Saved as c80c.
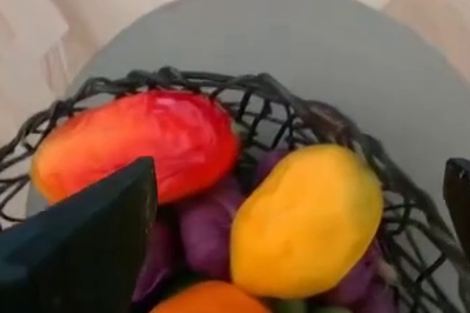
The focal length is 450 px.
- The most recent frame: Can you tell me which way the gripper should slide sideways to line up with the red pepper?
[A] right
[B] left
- B
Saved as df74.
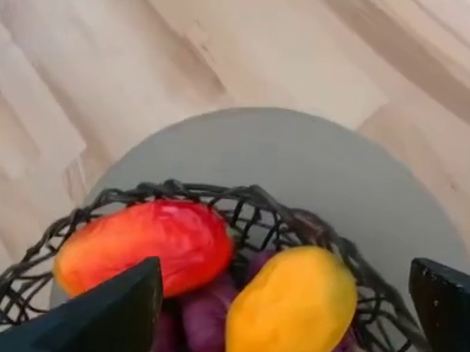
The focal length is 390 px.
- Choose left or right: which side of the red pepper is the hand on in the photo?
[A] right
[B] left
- A
